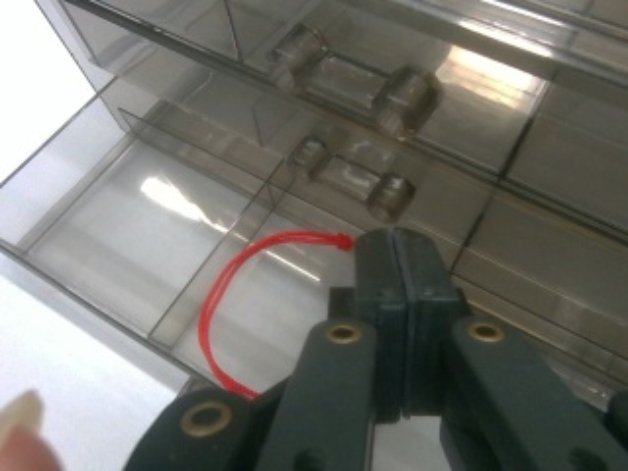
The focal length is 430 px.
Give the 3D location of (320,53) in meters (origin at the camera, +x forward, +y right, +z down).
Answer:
(0.090, 0.002, -0.039)

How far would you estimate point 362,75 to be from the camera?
0.289ft

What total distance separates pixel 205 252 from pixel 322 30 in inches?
4.05

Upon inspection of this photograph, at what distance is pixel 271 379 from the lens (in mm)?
145

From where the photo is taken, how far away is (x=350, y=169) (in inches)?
4.57

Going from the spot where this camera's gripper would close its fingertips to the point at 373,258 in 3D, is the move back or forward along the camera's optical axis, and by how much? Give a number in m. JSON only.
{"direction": "back", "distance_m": 0.019}

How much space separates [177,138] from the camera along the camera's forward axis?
187 mm

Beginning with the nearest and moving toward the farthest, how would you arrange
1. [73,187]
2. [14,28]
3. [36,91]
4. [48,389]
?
[48,389]
[73,187]
[36,91]
[14,28]

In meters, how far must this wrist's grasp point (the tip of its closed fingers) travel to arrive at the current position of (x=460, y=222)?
0.023

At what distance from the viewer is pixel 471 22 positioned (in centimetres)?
6.9

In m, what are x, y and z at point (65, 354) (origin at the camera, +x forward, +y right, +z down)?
(0.155, -0.085, 0.041)

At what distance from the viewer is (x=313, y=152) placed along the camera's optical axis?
4.64 inches

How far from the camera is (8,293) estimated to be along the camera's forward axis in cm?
16.7

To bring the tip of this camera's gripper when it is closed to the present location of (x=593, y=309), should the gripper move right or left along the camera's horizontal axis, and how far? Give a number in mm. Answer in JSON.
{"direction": "right", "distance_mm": 56}

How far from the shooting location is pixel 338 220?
0.169 m

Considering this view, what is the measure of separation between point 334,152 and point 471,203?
0.129 ft

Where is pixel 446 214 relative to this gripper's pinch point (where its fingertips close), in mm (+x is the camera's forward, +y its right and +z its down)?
(2, 17, -12)

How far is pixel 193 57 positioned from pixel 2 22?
0.616 feet

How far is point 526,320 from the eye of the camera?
0.470 ft

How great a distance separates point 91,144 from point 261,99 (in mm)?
96

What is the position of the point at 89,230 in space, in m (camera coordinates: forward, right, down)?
(0.176, -0.088, -0.002)

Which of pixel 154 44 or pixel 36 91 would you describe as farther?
pixel 36 91

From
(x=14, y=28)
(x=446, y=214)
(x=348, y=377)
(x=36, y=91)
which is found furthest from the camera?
(x=14, y=28)

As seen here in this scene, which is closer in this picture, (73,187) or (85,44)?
(85,44)

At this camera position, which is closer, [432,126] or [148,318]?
[432,126]
